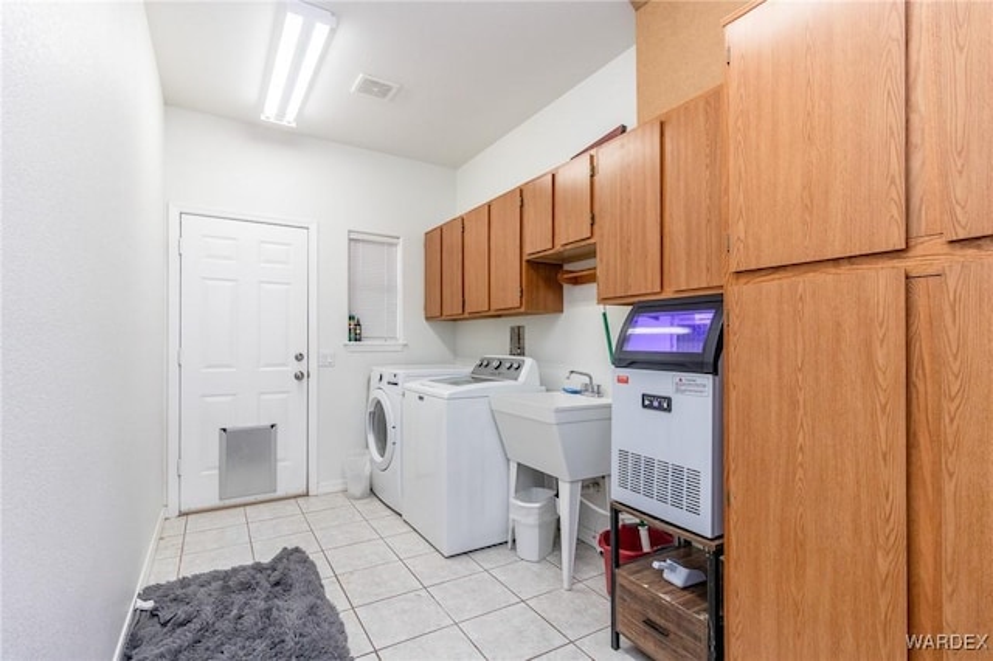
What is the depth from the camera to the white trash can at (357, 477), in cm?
386.0
